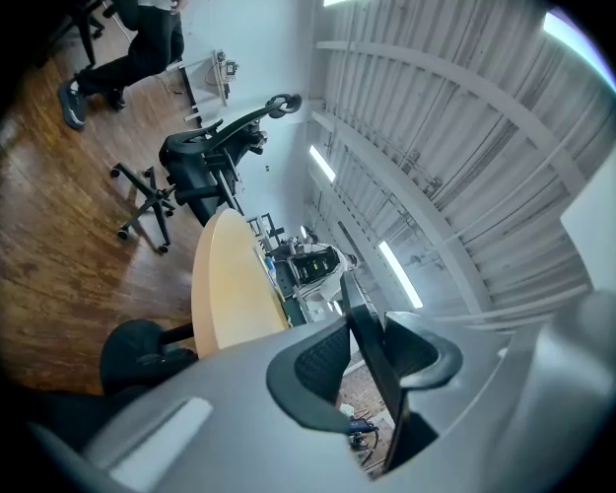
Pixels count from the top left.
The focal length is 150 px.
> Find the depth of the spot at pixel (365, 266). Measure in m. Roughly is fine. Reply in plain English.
Measured from the camera, the spot at pixel (365, 266) is 4.0 metres away.
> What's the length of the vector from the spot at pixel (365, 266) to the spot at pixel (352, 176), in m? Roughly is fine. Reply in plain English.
The actual distance between the spot at pixel (365, 266) and the spot at pixel (352, 176) is close to 2.4 metres.
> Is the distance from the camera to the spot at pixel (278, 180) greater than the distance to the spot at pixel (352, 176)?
yes
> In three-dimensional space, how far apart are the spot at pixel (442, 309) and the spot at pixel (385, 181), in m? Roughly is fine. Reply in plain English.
The actual distance between the spot at pixel (442, 309) and the spot at pixel (385, 181) is close to 2.5 metres.
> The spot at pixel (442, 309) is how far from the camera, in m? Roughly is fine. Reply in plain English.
The photo places the spot at pixel (442, 309) at a depth of 2.0 metres.
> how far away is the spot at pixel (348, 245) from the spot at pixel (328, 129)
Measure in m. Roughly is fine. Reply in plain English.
The actual distance between the spot at pixel (328, 129) and the spot at pixel (348, 245) is close to 3.1 metres.
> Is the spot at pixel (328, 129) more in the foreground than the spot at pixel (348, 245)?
yes
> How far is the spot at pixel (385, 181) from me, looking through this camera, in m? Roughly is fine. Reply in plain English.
The spot at pixel (385, 181) has a depth from the camera of 2.0 metres.
